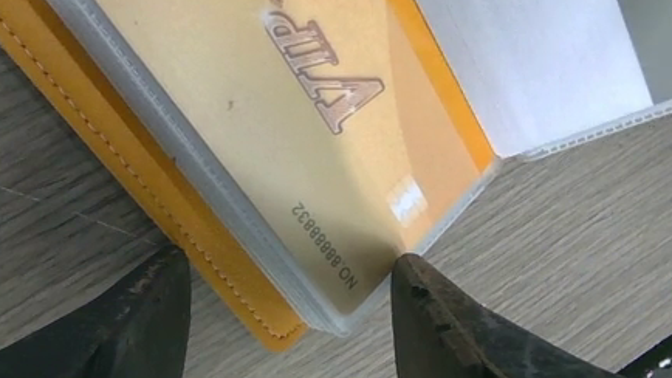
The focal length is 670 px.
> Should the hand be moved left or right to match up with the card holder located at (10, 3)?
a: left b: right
a
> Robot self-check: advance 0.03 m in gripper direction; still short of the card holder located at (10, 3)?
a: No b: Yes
a
